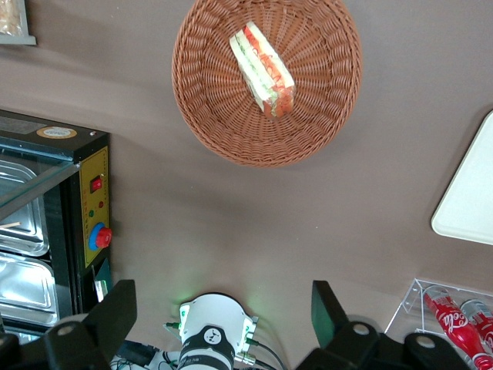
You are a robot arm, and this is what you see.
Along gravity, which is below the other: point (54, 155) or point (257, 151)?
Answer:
Point (257, 151)
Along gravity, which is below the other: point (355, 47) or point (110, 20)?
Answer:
Point (110, 20)
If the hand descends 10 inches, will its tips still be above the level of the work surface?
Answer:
Yep
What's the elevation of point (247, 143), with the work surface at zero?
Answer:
Approx. 1.0 inches
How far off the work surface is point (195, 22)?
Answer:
Approx. 2.0 inches
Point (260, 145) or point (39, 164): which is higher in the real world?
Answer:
Point (39, 164)
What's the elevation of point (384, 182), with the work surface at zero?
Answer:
Approx. 0.0 inches
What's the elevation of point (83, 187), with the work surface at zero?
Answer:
Approx. 4.0 inches
